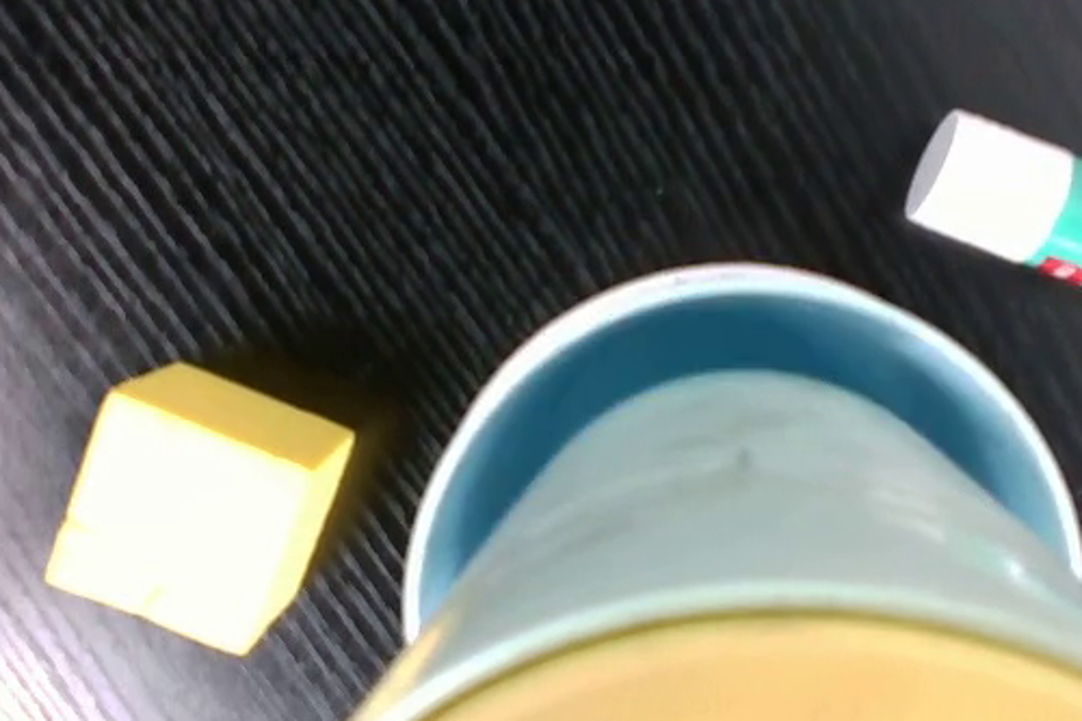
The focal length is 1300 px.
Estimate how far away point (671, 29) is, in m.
0.245
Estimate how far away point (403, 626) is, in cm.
26.5
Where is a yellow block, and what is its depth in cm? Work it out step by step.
Pixel: (206, 488)
Opposite edges: (153, 621), (242, 388)
Apparent span = sqrt((242 - 153)**2 + (621 - 388)**2) = 249 px
Actual span ~ 4.6 cm
Depth = focal length * actual span / apparent span = 1300 * 4.6 / 249 = 24.0 cm
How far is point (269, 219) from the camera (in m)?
0.252
